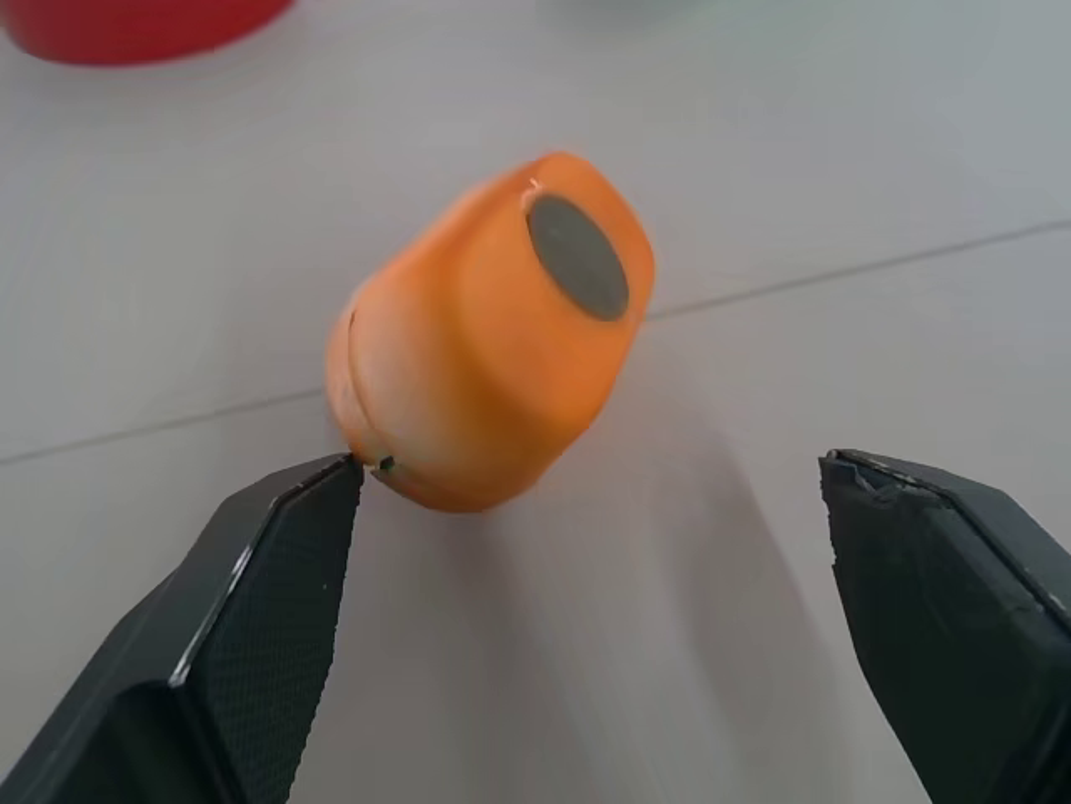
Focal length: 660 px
Operator: Find the true width of the orange snack. Use a full sentence.
Robot: The orange snack is approximately 3.8 centimeters in width.
Operator: What distance separates the orange snack from the camera? Use a full sentence.
Robot: Along the camera's viewing axis, the orange snack is 8.7 centimeters out.
